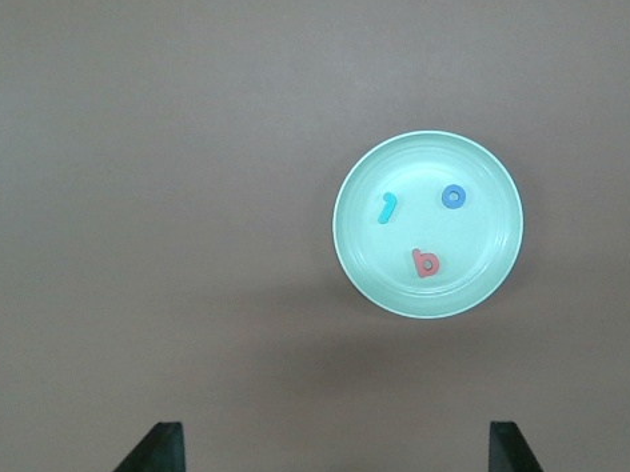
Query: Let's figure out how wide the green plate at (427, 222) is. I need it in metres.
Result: 0.197
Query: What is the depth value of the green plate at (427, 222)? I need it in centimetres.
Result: 55.6
